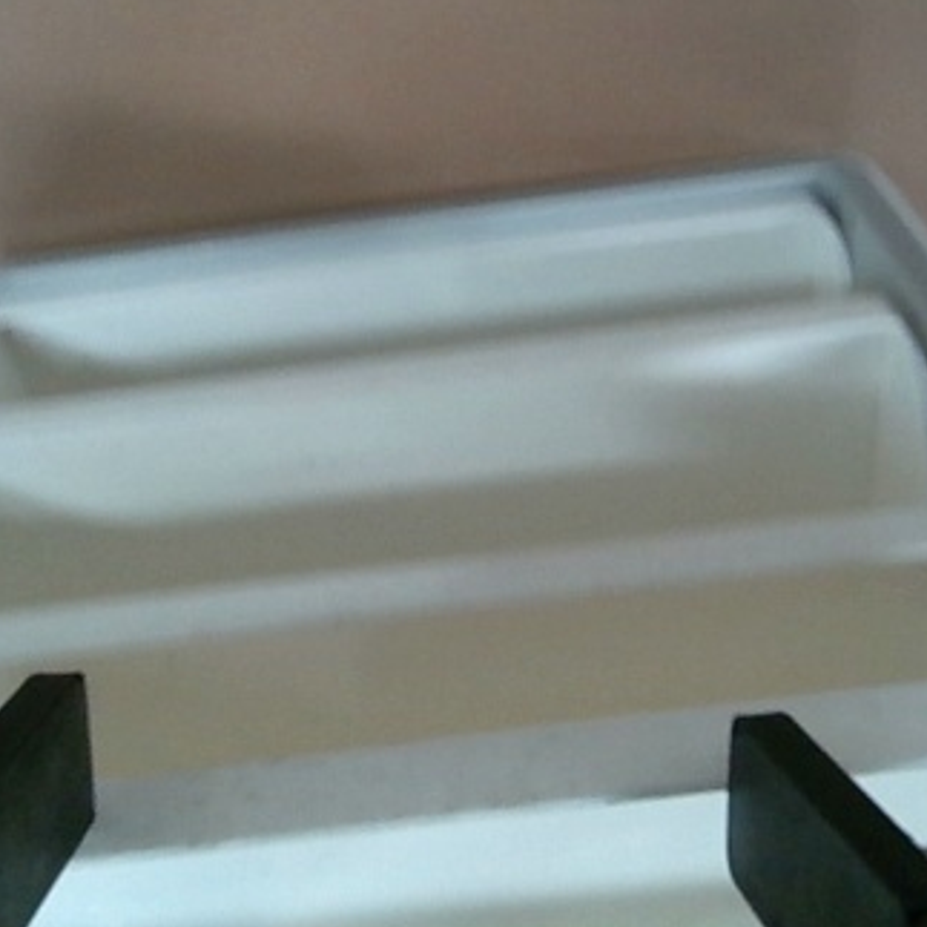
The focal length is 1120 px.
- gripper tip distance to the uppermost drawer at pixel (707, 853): 5 cm
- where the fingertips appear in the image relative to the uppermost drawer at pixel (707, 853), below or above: above
